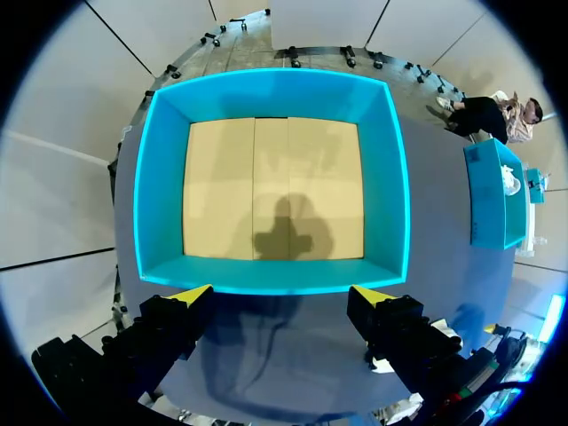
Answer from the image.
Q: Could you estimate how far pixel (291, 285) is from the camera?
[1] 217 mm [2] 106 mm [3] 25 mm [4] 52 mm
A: 1
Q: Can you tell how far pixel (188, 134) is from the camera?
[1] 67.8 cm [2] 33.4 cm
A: 2
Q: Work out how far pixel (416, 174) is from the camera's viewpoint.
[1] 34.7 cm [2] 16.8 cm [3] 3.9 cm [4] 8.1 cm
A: 1
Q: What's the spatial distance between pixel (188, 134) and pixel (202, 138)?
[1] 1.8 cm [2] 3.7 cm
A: 2
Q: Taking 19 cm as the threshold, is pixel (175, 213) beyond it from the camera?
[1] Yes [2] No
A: 1
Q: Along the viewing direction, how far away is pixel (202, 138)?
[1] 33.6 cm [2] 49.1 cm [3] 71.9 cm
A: 1
